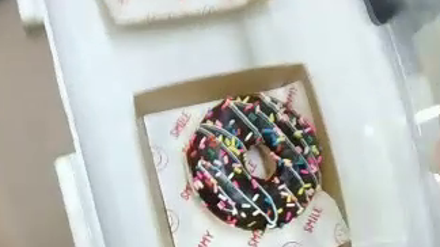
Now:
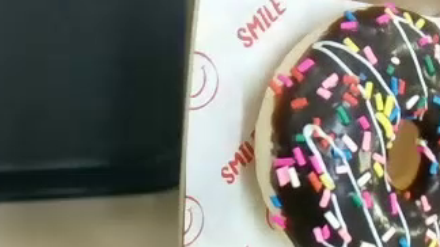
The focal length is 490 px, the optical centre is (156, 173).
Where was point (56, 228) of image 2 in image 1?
out of view
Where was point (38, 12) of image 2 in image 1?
out of view
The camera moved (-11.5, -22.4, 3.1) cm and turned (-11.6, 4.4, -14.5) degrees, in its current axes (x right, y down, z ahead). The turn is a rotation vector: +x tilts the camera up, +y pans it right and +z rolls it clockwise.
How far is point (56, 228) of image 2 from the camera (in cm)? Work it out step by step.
Same point in image 1: out of view, so can't triangulate
Estimated depth ≈ 25.0 cm
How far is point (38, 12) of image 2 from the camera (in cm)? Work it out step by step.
Same point in image 1: out of view, so can't triangulate
Estimated depth ≈ 23.1 cm
